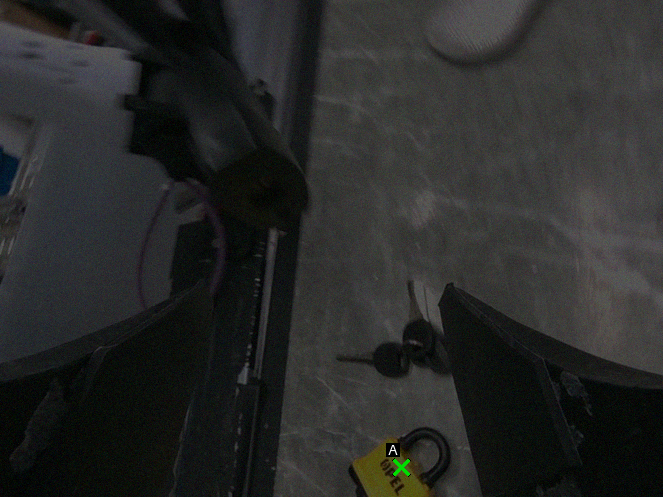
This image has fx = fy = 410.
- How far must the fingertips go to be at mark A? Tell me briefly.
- Estimated at 7.1 in.
